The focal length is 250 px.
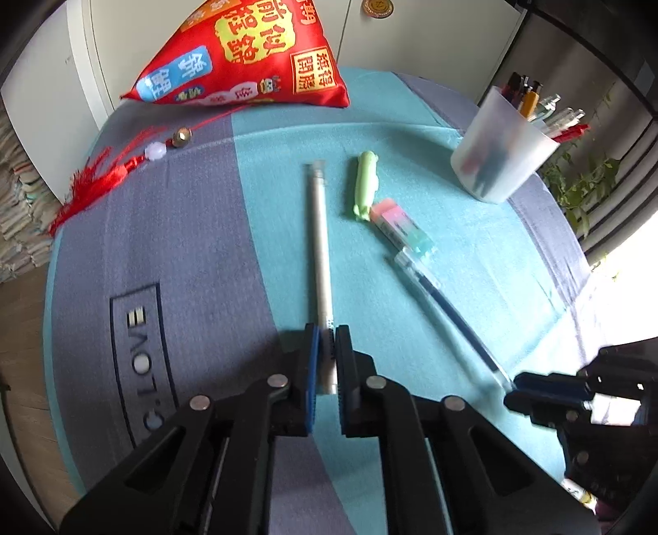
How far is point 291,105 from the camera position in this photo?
21.4cm

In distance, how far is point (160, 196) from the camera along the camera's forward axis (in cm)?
14.5

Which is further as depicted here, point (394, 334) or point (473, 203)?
point (473, 203)

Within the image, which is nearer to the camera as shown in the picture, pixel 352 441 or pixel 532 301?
pixel 352 441

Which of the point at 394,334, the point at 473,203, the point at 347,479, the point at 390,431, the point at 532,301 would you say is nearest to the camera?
the point at 390,431

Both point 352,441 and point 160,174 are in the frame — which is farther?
point 160,174

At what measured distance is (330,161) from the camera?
0.183 m

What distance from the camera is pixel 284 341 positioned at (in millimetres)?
123

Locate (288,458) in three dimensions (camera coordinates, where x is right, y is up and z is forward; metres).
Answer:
(-0.020, -0.092, 0.096)

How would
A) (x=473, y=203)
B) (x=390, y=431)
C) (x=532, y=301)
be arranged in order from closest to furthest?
1. (x=390, y=431)
2. (x=532, y=301)
3. (x=473, y=203)

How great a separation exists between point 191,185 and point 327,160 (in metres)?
0.105

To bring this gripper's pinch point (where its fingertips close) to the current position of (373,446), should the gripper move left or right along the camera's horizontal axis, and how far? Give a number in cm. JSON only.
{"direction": "right", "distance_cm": 2.2}

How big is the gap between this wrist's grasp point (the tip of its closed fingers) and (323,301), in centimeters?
1.8

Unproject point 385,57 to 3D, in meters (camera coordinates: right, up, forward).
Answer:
(0.134, 0.511, 0.441)

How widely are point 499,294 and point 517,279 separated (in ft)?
0.110

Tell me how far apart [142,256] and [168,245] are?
20 mm

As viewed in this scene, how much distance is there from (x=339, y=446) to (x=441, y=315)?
0.317 feet

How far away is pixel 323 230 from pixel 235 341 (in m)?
0.082

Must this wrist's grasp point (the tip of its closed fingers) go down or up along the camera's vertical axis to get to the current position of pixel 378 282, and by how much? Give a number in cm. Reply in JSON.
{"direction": "up", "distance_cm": 2.7}

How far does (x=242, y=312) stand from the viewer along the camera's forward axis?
125mm

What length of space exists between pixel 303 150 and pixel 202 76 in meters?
0.105

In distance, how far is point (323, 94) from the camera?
203 millimetres

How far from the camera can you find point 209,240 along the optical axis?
0.139 m

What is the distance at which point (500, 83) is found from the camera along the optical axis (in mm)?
531

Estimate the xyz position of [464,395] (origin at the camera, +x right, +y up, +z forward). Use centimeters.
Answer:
(8.0, -7.6, 12.2)

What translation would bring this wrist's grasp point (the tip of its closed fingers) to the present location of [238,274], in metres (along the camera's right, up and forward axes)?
(-0.051, 0.032, 0.003)

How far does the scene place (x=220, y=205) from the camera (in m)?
0.151
